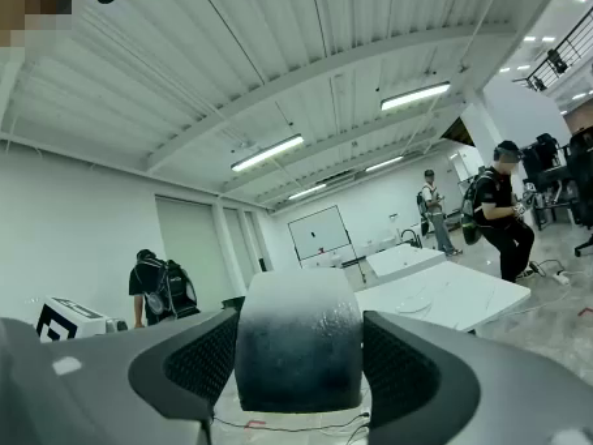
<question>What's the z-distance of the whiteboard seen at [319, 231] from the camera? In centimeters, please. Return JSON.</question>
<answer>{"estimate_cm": 433.7}</answer>
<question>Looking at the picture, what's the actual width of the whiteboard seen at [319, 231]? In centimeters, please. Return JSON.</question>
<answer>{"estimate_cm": 117.1}</answer>
